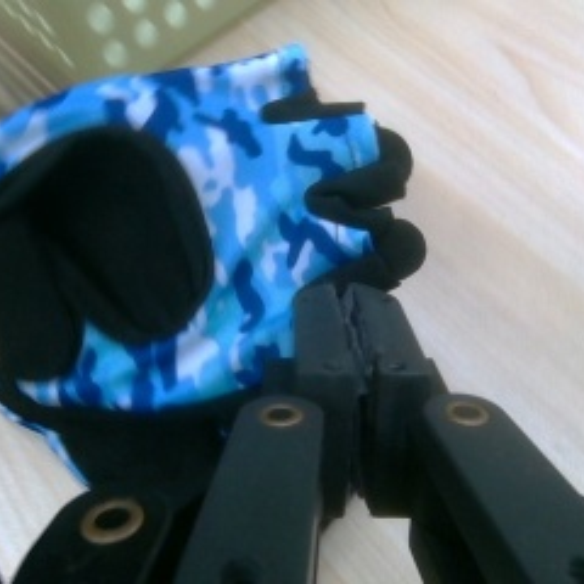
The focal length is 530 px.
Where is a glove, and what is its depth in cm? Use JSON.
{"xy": [176, 193], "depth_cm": 12.3}
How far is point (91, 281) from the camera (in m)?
0.13
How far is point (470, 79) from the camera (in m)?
0.22
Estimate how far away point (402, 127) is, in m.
0.21
